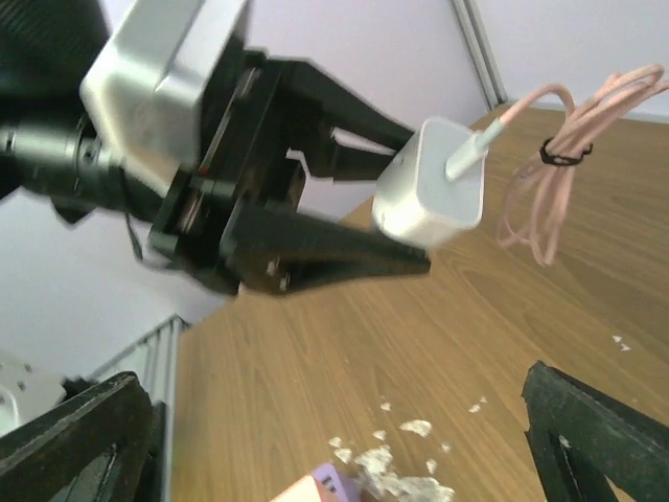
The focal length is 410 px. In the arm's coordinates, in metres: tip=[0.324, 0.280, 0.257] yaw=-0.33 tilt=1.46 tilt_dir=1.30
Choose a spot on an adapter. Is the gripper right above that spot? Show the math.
Adapter: at (421, 208)
Going straight down, the gripper lands: below the picture
Error right in the picture ~ 0.033 m
Error up in the picture ~ 0.065 m
Picture right, in the arm's axes = (cos(yaw), sin(yaw)) = (cos(-0.33), sin(-0.33)) = (0.946, -0.324)
Picture up, in the arm's axes = (-sin(yaw), cos(yaw)) = (0.324, 0.946)
Move = error right * picture right + error up * picture up = 0.033 * (0.946, -0.324) + 0.065 * (0.324, 0.946) = (0.052, 0.051) m
Goal = tip + move = (0.324, 0.280) + (0.052, 0.051) = (0.376, 0.331) m
Length of the move = sqrt(0.052**2 + 0.051**2) = 0.073 m
Lined up (within 0.02 m)? 0.073 >= 0.02, so no
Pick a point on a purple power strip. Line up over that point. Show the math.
Purple power strip: at (340, 480)
Going straight down, the gripper lands: below the picture
Error right in the picture ~ -0.112 m
Error up in the picture ~ 0.108 m
Picture right, in the arm's axes = (cos(yaw), sin(yaw)) = (cos(-0.33), sin(-0.33)) = (0.946, -0.324)
Picture up, in the arm's axes = (-sin(yaw), cos(yaw)) = (0.324, 0.946)
Move = error right * picture right + error up * picture up = -0.112 * (0.946, -0.324) + 0.108 * (0.324, 0.946) = (-0.071, 0.138) m
Goal = tip + move = (0.324, 0.280) + (-0.071, 0.138) = (0.253, 0.418) m
Length of the move = sqrt((-0.071)**2 + 0.138**2) = 0.155 m
Lined up before the move (within 0.02 m)? 0.155 >= 0.02, so no
